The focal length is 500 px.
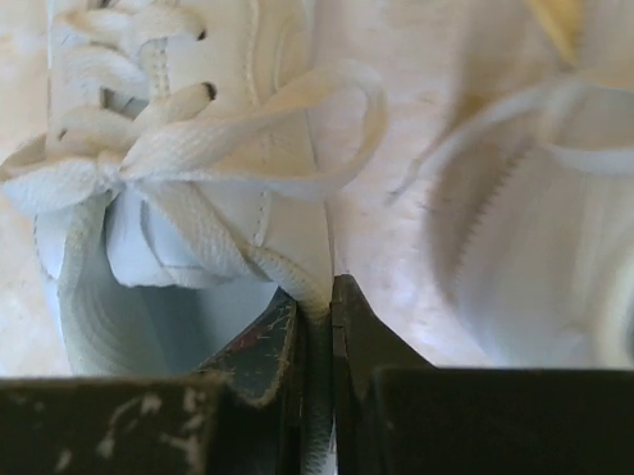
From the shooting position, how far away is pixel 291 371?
0.272 feet

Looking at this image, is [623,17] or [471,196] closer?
[623,17]

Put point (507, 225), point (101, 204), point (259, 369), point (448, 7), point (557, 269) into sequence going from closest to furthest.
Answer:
1. point (259, 369)
2. point (101, 204)
3. point (557, 269)
4. point (507, 225)
5. point (448, 7)

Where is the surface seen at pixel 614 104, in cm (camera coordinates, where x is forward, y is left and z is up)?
(14.2, -8.8, 3.9)

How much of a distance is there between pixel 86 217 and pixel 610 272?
137 mm

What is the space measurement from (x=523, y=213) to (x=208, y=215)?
4.57 inches

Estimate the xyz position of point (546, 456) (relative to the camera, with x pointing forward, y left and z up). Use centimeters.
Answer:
(3.1, -1.4, -1.4)

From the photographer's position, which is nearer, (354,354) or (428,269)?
(354,354)

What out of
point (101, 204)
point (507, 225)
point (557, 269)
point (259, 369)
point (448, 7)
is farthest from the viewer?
point (448, 7)

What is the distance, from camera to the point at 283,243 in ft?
0.39

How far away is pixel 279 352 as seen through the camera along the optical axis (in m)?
0.09

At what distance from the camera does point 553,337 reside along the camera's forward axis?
14.7 centimetres

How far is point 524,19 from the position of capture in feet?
0.69

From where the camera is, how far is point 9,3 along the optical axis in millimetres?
214

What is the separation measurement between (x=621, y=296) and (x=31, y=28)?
0.25 meters

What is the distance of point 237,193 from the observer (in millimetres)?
117

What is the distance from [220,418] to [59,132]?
0.12 m

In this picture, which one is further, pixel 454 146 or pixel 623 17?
pixel 454 146

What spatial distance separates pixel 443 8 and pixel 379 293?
5.17 inches

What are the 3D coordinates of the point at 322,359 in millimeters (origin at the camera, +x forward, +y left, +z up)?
(109, -1, -26)

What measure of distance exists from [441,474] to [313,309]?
84 mm

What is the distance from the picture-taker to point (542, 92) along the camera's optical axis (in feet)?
0.71

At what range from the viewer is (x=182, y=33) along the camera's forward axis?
0.432 ft
